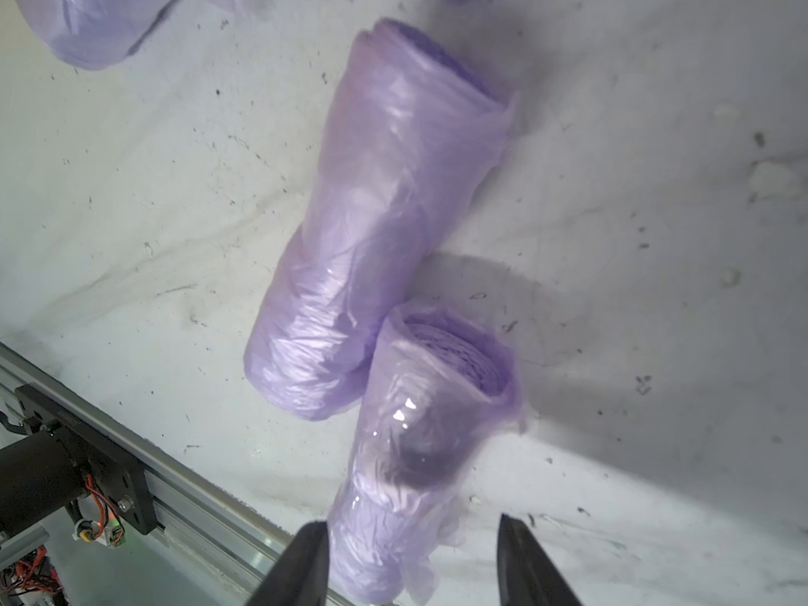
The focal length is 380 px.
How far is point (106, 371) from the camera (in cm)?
26.5
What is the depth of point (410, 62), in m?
0.071
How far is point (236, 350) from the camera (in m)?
0.181
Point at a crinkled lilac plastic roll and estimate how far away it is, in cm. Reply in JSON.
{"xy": [442, 397], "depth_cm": 9.1}
